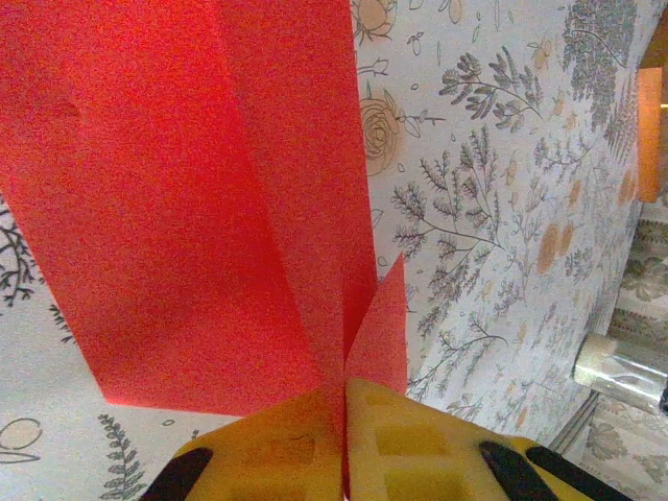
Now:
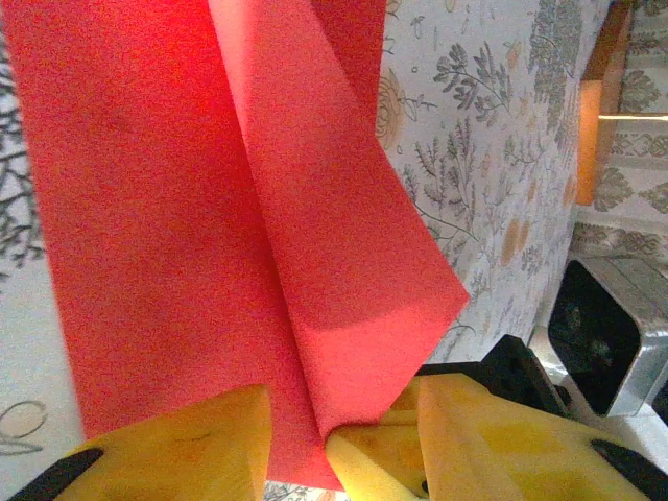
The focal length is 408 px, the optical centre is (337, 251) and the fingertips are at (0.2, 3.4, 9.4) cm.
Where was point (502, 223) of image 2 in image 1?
[536, 230]
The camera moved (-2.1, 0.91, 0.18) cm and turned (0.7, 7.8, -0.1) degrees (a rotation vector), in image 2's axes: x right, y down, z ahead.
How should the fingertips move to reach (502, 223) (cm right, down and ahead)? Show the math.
Same point in image 1: (536, 230)
Lens distortion: small
With the camera's turn undone = (536, 230) rotated by (-0.7, -7.8, 0.1) degrees = (471, 236)
Disparity in x = 471 - 502 = -31 px
Pixels from centre = 471 - 337 = 134 px
Depth = (focal length * move right - pixels from centre * move ahead) / disparity = (408 * (-2.1) - 134 * 0.18) / (-31) = (-856.8 - 24.12) / (-31) = -880.92 / (-31) = 28.4 cm
Right of the camera = (x - centre x) * depth / focal length = (502 - 337) * 28.4 / 408 = 11.5 cm
Down from the camera = (y - centre y) * depth / focal length = (223 - 251) * 28.4 / 408 = -1.9 cm
From the fingertips = (right, down, depth) - fingertips = (11.5, -1.9, 28.4) - (0.2, 3.4, 9.4) = (11.3, -5.3, 19.0) cm
Between the fingers? no
